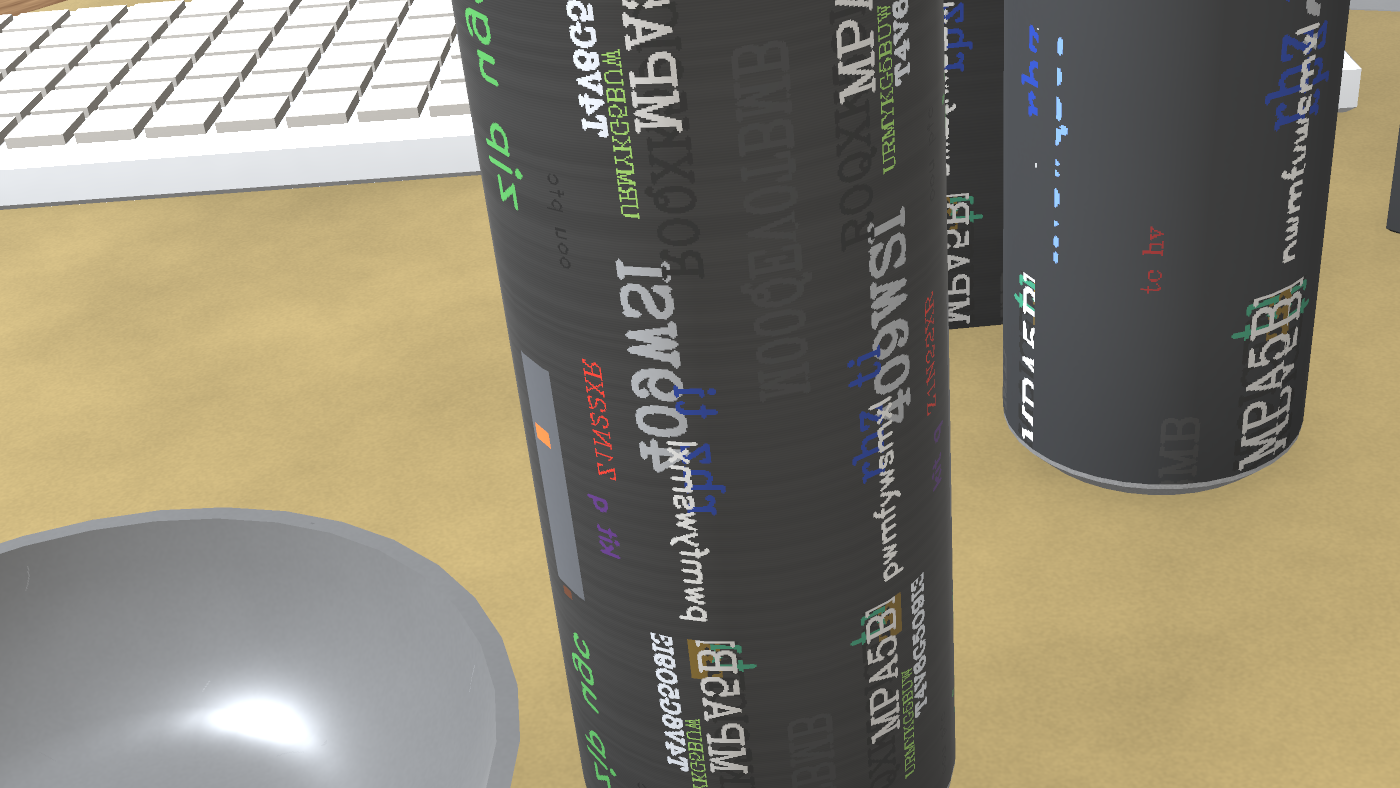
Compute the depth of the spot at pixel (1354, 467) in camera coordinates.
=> 0.294 m.
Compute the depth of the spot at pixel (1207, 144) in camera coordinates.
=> 0.254 m.
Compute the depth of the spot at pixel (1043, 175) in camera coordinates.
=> 0.270 m.
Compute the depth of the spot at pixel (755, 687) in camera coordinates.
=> 0.201 m.
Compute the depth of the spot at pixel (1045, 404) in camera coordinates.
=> 0.291 m.
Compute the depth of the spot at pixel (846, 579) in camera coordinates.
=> 0.196 m.
